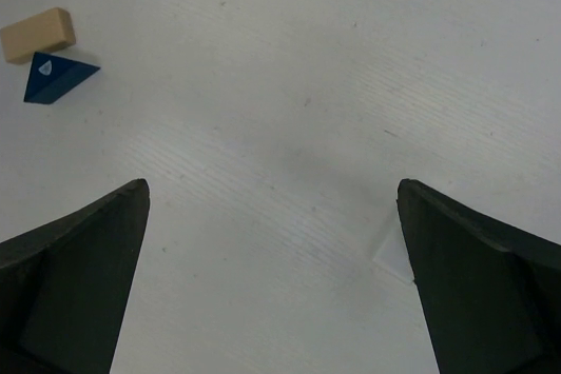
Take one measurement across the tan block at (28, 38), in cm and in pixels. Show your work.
True span ~ 6.1 cm
Edge pixels: (3, 48), (71, 23)
Span in the image = sqrt((71 - 3)**2 + (48 - 23)**2) = 72 px
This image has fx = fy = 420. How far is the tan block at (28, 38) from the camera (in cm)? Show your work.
Depth = focal length * true span / span in the image = 420 * 6.1 / 72 = 35.6 cm
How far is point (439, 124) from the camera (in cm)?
28.2
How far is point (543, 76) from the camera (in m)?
0.269
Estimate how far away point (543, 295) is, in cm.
6.8
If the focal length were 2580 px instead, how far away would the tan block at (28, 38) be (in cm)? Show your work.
Depth = focal length * true span / span in the image = 2580 * 6.1 / 72 = 218.6 cm
